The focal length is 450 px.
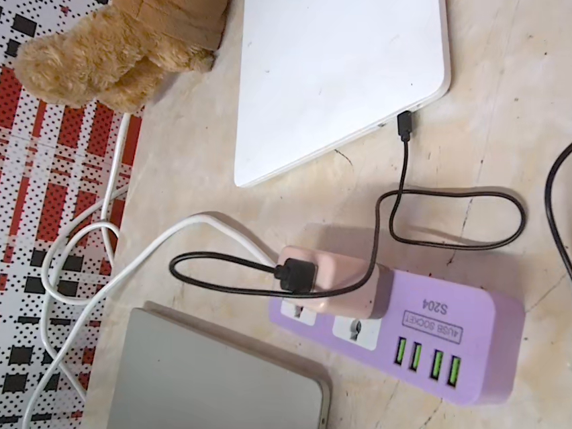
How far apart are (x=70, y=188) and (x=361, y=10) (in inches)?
18.93

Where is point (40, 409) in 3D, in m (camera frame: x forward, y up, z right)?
(0.623, -0.230, -0.298)

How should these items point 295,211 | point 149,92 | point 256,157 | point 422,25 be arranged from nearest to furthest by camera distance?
point 422,25
point 295,211
point 256,157
point 149,92

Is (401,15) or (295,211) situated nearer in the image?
(401,15)

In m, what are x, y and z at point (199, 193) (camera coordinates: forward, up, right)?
(0.481, 0.019, -0.082)

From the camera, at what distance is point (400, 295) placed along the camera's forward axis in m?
0.218

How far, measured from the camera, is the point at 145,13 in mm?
459

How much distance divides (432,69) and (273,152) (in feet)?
0.482

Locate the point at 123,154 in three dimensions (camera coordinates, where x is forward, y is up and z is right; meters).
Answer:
(0.652, 0.072, -0.206)

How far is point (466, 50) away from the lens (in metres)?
0.257

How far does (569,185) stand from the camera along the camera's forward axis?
0.193m

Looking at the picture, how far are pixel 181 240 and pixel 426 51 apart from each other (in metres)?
0.313

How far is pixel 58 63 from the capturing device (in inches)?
18.65

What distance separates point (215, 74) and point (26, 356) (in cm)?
40.0

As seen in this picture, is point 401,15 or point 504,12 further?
point 401,15

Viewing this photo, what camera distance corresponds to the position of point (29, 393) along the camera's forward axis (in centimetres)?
61.7

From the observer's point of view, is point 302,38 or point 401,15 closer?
point 401,15

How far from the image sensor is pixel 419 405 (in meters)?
0.231

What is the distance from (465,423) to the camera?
0.207 meters

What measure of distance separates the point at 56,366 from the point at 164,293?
0.186 metres

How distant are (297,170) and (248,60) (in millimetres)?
127

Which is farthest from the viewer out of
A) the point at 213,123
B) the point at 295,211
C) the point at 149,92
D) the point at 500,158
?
the point at 149,92

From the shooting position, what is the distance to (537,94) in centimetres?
21.5
